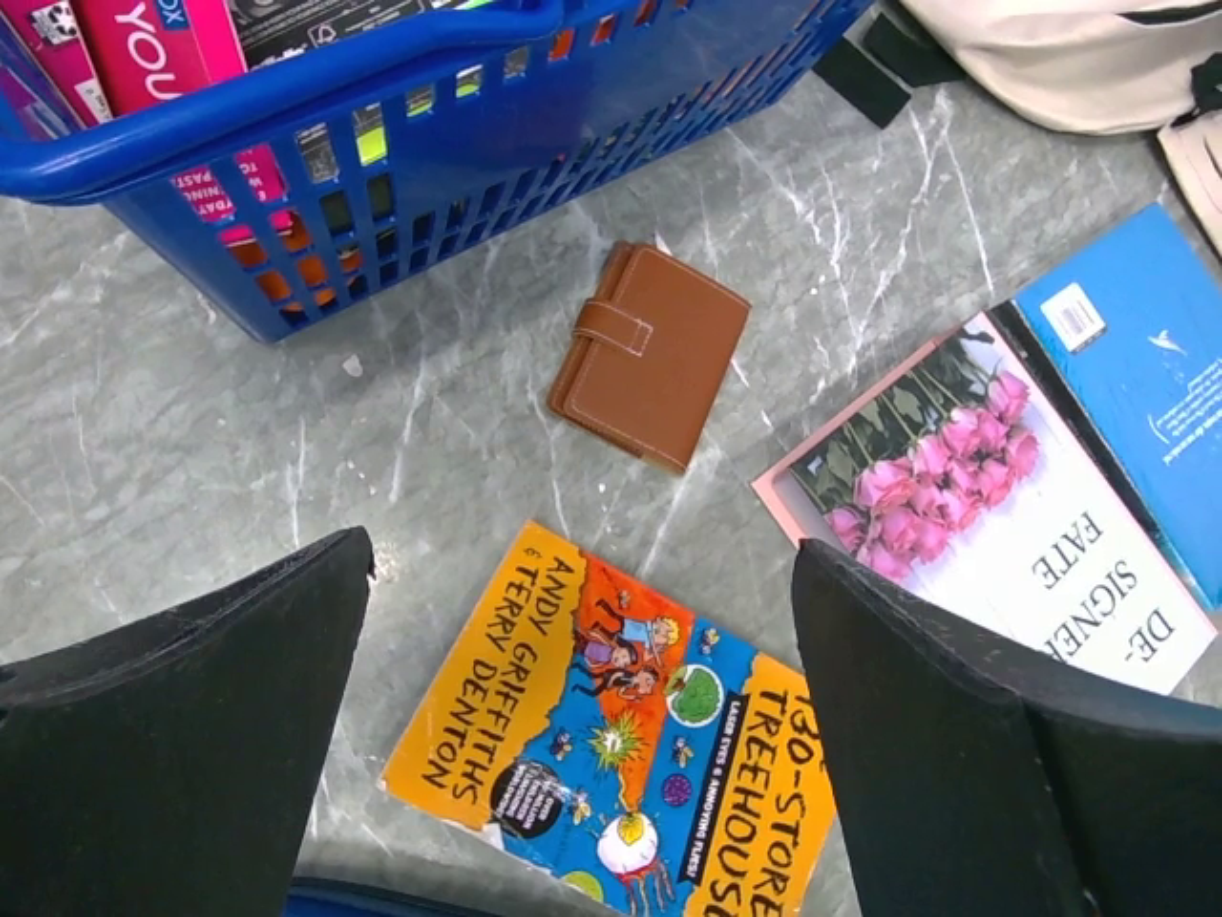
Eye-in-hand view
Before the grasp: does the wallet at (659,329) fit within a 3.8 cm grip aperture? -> no
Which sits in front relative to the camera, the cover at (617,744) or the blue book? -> the cover
